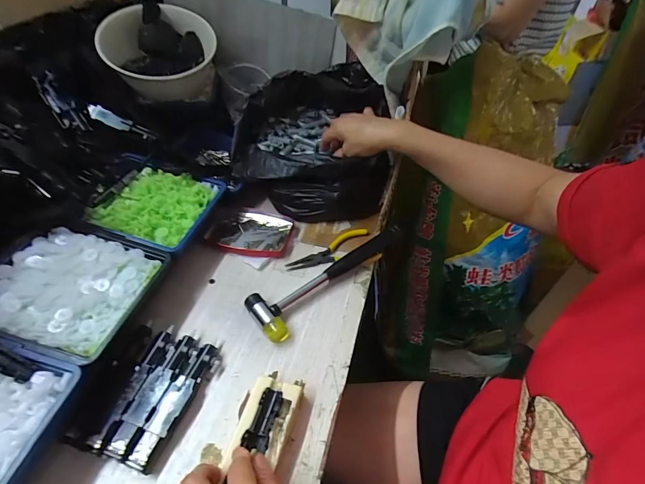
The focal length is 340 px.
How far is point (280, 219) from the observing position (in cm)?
51.9

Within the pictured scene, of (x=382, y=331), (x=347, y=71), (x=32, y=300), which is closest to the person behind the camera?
(x=32, y=300)

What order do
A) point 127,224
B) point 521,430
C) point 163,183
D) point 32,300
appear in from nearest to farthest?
point 521,430, point 32,300, point 127,224, point 163,183

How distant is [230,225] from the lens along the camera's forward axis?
0.52 meters

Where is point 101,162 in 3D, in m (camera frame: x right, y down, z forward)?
(-0.300, -0.108, 0.460)

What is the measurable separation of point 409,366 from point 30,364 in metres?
0.82

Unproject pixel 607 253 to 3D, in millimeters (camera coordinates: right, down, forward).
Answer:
(210, 9, 256)

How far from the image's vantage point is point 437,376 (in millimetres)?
900

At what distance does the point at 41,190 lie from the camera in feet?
1.26

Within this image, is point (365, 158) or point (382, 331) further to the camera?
point (382, 331)

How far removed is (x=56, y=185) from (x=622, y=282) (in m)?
0.53

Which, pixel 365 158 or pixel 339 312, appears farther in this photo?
pixel 365 158

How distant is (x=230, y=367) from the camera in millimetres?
363

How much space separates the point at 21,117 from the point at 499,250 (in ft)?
2.56

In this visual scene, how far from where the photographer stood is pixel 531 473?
23.1 centimetres

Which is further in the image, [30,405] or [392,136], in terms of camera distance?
[392,136]

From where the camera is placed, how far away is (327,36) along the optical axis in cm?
53.9

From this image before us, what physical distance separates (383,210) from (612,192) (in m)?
0.26

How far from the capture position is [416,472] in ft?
1.38

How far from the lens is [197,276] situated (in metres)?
0.45

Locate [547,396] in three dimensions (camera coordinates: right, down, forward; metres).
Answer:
(0.158, 0.109, 0.242)

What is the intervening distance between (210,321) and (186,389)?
8.7 cm

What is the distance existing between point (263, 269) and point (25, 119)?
0.37 meters
